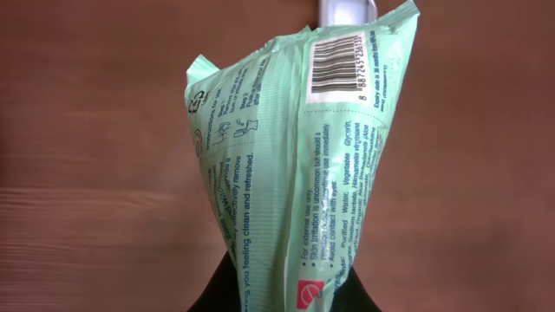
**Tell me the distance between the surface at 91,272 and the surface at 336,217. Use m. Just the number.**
0.41

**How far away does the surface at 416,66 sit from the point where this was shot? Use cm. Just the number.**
56

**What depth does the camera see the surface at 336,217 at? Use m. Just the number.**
0.07

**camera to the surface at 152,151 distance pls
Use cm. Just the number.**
41

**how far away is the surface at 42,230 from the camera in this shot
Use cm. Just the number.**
36

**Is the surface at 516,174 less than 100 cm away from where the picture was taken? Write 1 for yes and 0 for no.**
1

